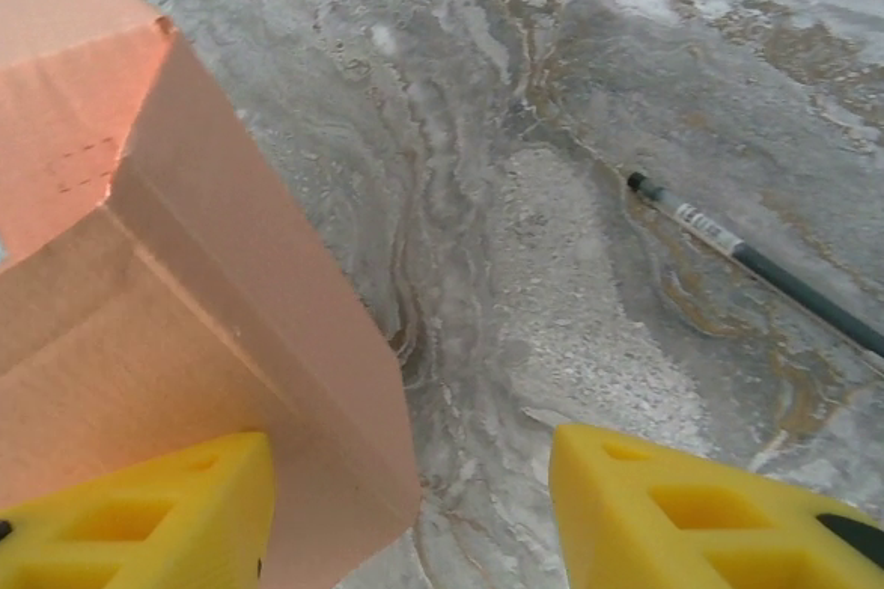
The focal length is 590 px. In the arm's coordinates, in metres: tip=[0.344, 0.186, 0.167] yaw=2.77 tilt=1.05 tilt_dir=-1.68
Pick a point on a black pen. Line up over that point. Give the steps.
Black pen: pixel (708, 231)
Spot straight below the gripper: (584, 526)
Offset right in the picture ≈ 0.069 m
Offset up in the picture ≈ 0.102 m
Picture right, in the arm's axes = (cos(yaw), sin(yaw)) = (cos(2.77), sin(2.77)) = (-0.932, 0.363)
Picture up, in the arm's axes = (-sin(yaw), cos(yaw)) = (-0.363, -0.932)
Move = offset right × picture right + offset up × picture up = 0.069 × (-0.932, 0.363) + 0.102 × (-0.363, -0.932) = (-0.101, -0.070) m
Goal = tip + move = (0.344, 0.186) + (-0.101, -0.070) = (0.243, 0.116) m
Distance to move = √((-0.101)² + (-0.070)²) = 0.123 m
Lined up before moving (within 0.02 m)? 0.123 ≥ 0.02, so no
